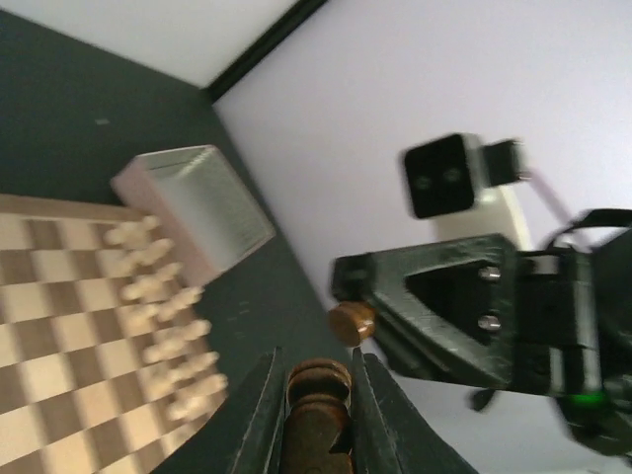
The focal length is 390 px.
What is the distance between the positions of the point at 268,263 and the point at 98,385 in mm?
370

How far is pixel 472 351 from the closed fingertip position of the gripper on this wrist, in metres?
0.081

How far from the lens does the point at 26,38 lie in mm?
474

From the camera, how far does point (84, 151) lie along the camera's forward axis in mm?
454

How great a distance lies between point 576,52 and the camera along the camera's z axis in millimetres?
595

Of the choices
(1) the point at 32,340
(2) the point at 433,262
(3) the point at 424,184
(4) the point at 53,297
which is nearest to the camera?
(2) the point at 433,262

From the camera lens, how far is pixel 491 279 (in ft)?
0.548

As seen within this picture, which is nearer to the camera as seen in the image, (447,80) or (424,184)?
(424,184)

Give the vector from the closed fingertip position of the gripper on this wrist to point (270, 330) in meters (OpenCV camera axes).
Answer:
(-0.071, 0.100, 0.474)

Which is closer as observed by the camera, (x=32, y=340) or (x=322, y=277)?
(x=32, y=340)

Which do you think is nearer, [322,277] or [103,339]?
[103,339]

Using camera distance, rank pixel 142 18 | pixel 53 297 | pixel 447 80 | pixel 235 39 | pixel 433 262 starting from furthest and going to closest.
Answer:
pixel 235 39
pixel 447 80
pixel 142 18
pixel 53 297
pixel 433 262

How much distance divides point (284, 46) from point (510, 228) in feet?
2.383

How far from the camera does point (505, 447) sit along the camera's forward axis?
2.237 ft

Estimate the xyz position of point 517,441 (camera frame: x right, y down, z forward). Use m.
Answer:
(0.351, 0.355, 0.672)

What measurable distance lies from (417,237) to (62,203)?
55.5cm

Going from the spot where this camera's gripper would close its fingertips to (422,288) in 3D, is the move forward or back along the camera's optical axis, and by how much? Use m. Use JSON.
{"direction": "forward", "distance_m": 0.089}

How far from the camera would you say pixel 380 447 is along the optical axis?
0.055 m

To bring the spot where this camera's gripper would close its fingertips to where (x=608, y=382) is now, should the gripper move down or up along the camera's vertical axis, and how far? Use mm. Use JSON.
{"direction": "down", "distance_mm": 53}

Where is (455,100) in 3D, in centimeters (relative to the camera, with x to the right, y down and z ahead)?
(24.1, -24.3, 67.4)

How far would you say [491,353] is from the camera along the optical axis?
0.154 meters

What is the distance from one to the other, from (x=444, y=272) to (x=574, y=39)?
62.5 cm

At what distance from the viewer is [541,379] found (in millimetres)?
154

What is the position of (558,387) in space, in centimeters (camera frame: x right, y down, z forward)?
(9.6, 5.9, 15.3)

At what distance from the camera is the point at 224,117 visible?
865 mm

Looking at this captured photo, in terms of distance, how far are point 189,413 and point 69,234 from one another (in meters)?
0.200

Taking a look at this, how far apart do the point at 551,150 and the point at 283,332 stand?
1.691 ft
